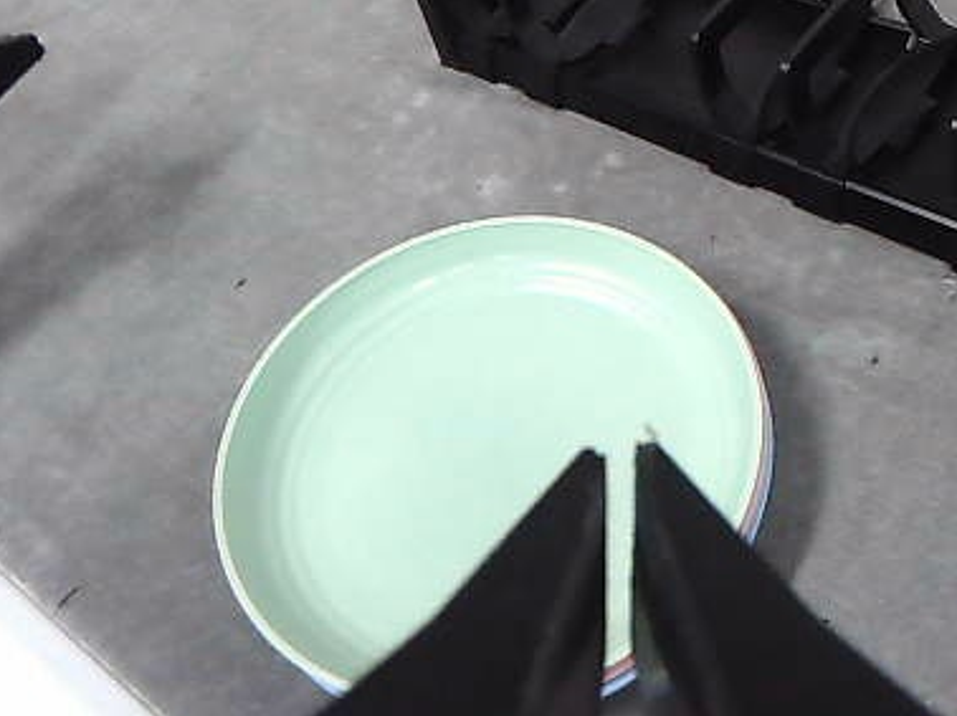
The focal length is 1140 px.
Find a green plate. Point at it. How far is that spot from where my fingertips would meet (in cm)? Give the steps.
Where the fingertips would meet: pixel (624, 485), depth: about 12.3 cm
Green plate: pixel (439, 380), depth: about 47.0 cm
Forward = object depth - fingertip depth = 47.0 - 12.3 = 34.7 cm
Right of the fingertips: about -7.3 cm
Down from the fingertips: about 4.0 cm
Straight-line distance = sqrt(forward^2 + right^2 + down^2) = sqrt(34.7^2 + (-7.3)^2 + 4.0^2) = 35.7 cm
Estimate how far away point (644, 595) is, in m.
0.108
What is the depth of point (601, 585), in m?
0.106
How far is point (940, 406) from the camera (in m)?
0.433
